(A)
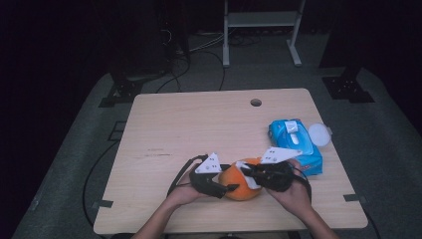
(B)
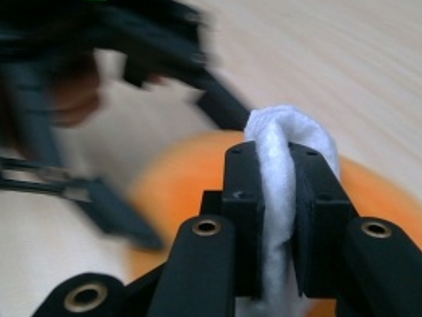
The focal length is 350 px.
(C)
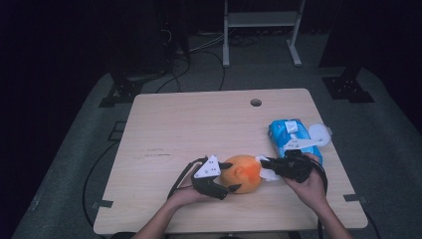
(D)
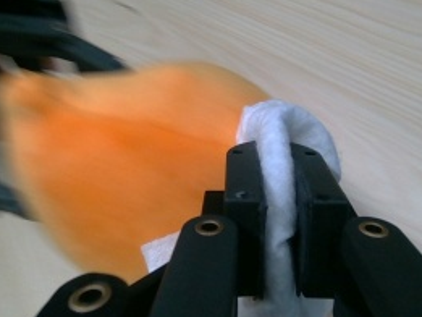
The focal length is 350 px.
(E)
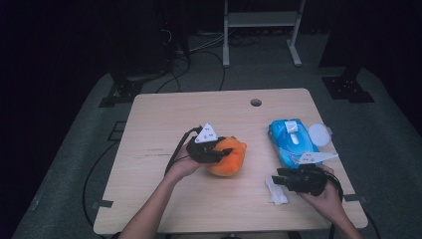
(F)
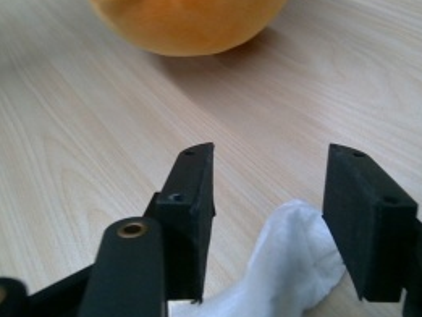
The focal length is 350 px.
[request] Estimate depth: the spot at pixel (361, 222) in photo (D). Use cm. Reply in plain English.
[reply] The spot at pixel (361, 222) in photo (D) sits about 6.8 centimetres away.
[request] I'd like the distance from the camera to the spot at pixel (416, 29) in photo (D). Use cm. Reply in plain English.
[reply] Estimated at 26.0 centimetres.
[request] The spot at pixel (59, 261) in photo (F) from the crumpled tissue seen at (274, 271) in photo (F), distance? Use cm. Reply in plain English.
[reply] They're about 12.4 centimetres apart.
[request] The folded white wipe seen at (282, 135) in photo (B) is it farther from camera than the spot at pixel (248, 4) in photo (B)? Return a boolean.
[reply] false
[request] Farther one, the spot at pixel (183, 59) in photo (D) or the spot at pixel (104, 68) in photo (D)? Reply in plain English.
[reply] The spot at pixel (183, 59) in photo (D), it's more distant.
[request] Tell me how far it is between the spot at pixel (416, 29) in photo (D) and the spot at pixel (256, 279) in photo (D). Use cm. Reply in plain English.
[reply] Best guess: 26.9 centimetres.
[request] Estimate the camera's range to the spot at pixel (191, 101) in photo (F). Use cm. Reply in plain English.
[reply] The depth is 23.5 centimetres.
